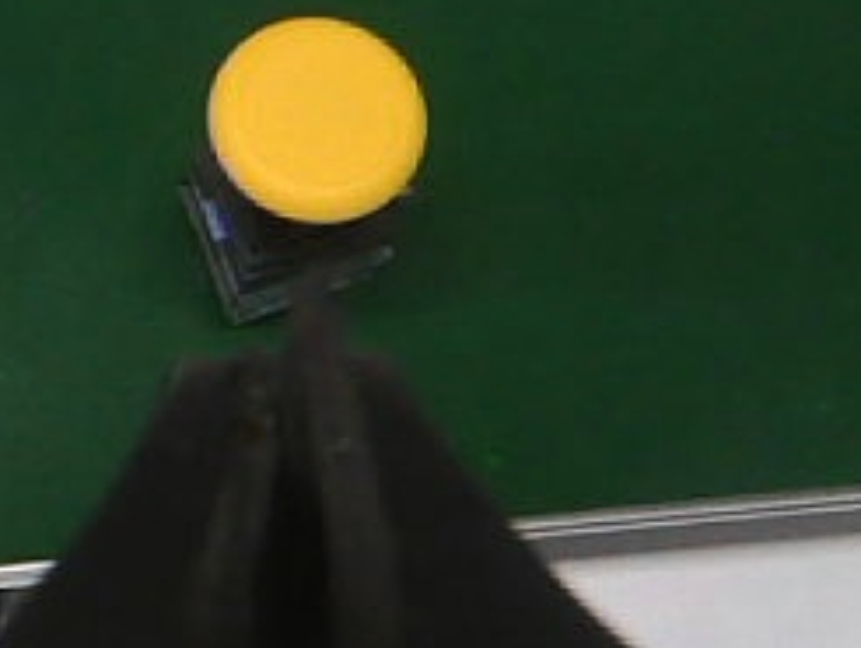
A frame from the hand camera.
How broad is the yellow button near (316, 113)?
1.6 in
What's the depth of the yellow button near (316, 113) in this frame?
12.5 in
